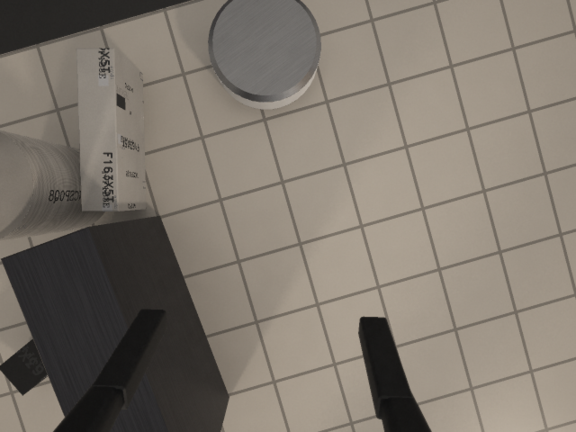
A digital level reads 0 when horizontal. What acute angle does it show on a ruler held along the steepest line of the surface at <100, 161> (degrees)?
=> ~0 deg
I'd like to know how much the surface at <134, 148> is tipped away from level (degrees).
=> ~90 deg
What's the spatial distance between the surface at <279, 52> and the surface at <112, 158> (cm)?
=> ~14.2 cm
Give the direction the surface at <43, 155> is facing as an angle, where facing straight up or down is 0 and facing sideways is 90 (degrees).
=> ~90 deg
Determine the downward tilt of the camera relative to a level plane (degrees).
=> ~87 deg
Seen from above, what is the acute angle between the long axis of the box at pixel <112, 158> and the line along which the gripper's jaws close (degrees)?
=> ~88 deg
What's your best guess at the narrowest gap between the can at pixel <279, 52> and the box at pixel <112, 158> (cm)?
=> ~5.9 cm
